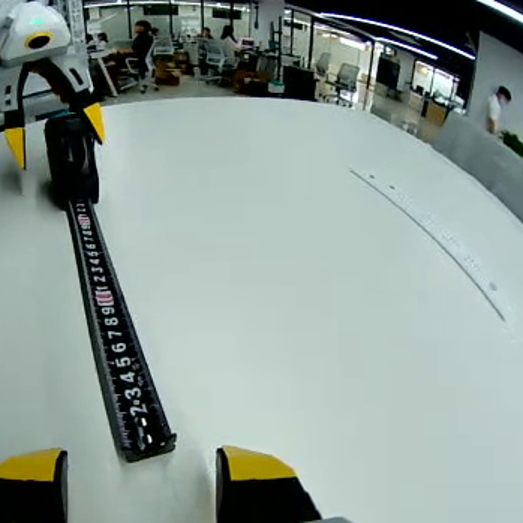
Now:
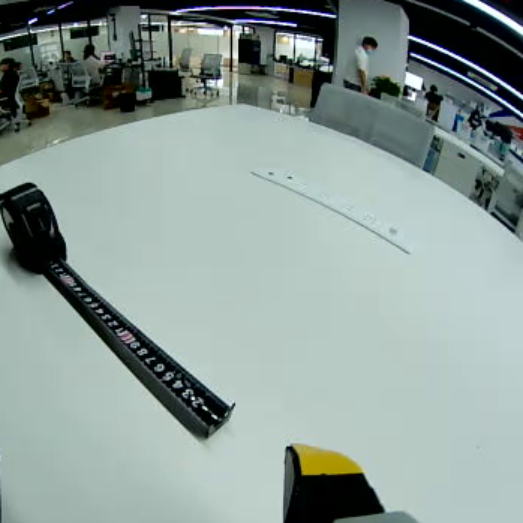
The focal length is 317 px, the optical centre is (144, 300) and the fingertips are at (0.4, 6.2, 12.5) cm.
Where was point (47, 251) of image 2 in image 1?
[76, 187]
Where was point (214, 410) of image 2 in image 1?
[153, 430]
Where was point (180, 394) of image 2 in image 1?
[122, 391]
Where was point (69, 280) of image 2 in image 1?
[85, 222]
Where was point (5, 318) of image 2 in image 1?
[7, 247]
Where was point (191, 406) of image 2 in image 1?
[125, 413]
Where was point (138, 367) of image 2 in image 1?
[97, 339]
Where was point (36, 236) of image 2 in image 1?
[67, 166]
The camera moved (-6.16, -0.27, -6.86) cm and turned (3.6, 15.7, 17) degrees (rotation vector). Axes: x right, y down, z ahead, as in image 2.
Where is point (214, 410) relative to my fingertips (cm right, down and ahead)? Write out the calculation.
Same point in image 1: (153, 430)
Lens distortion: small
With the camera's turn undone = (153, 430) rotated by (-3.6, -15.7, -17) degrees = (108, 460)
Shift in x = 108 − 214 = -106 px
Pixels from centre = 108 − 144 = -36 px
Depth = (focal length × move right − pixels from centre × move ahead) / shift = (317 × (-6.16) − (-36) × (-6.86)) / (-106) = (-1952.72 − 246.96) / (-106) = -2199.68 / (-106) = 20.8 cm
Right of the camera ≈ 4.9 cm
Down from the camera ≈ 7.7 cm
From the fingertips = (right, down, depth) − fingertips = (4.9, 7.7, 20.8) − (0.4, 6.2, 12.5) = (4.5, 1.5, 8.3) cm
Between the fingers? no
